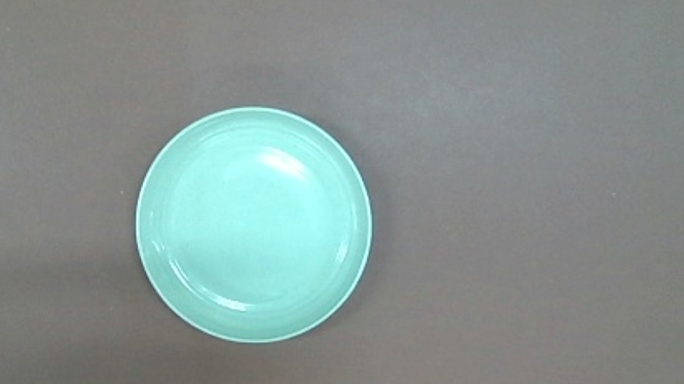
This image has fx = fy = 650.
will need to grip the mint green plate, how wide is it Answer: 0.197 meters
